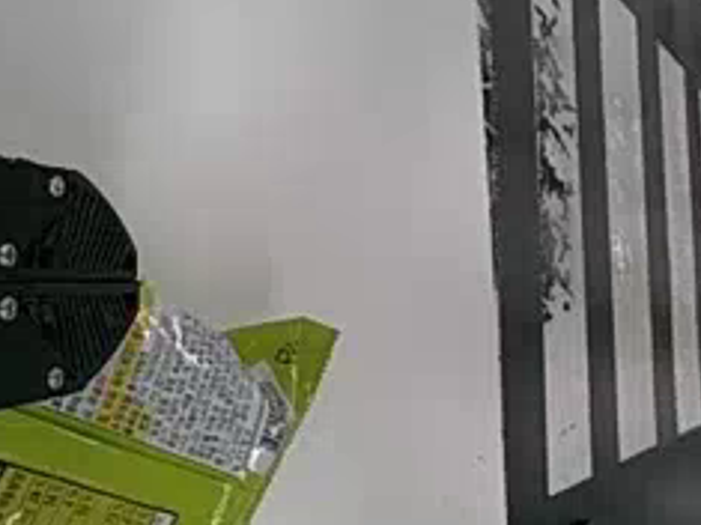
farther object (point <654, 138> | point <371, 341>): point <654, 138>
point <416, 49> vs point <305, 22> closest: point <305, 22>
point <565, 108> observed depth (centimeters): 264
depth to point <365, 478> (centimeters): 40
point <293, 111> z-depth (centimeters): 38
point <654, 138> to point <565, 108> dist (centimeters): 121
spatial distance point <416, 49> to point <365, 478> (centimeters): 31
